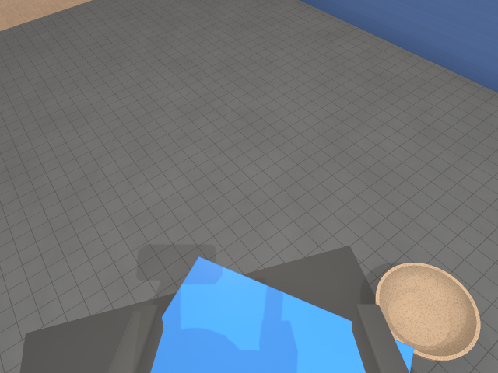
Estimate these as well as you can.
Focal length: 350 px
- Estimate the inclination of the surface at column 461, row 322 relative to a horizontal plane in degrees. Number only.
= 50
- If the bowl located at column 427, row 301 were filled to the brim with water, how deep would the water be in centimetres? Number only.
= 2.1
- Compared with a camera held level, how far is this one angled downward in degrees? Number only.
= 51
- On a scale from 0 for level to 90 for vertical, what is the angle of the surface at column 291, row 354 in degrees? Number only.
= 0
